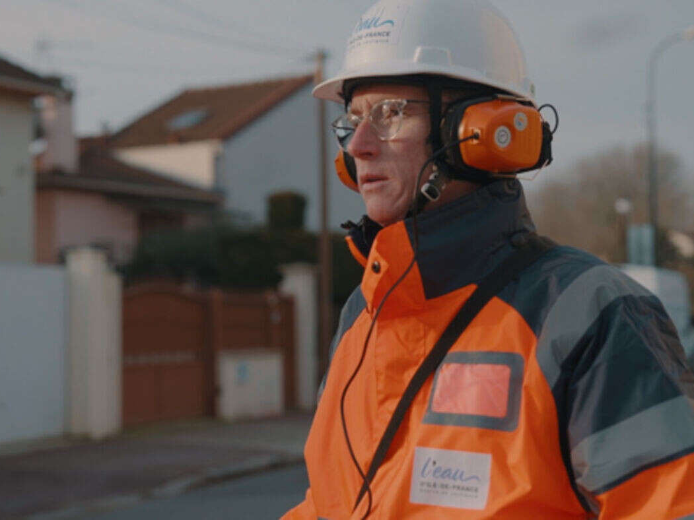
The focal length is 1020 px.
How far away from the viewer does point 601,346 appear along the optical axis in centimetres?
149

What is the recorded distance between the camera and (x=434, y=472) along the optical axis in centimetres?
162

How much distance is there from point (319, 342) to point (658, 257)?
1977cm

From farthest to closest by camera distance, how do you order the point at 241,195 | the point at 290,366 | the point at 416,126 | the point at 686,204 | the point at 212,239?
the point at 686,204 > the point at 241,195 > the point at 212,239 > the point at 290,366 > the point at 416,126

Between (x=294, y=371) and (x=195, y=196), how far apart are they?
38.9 feet

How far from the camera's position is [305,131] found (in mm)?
34223

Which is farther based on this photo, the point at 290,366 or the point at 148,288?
the point at 290,366

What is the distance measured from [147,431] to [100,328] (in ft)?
5.69

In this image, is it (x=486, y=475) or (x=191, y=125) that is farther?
(x=191, y=125)

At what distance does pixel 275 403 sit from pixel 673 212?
45.0m

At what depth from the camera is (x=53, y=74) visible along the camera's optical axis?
2388cm

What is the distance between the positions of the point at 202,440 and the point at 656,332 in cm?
1287

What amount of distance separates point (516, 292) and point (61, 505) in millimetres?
8494

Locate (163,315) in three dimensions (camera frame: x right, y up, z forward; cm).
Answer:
(-276, -84, 1533)

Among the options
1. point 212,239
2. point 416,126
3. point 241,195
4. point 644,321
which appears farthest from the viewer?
point 241,195

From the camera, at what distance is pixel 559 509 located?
151 cm

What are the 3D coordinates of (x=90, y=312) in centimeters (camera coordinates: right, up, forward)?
(-346, -71, 1376)

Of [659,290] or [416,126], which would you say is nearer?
[416,126]

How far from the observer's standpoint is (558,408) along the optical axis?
59.7 inches

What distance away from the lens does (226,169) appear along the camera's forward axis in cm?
3110

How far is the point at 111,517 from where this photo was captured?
892cm

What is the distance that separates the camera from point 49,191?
26382 mm

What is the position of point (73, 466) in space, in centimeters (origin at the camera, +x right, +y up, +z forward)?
(-307, -233, 1150)
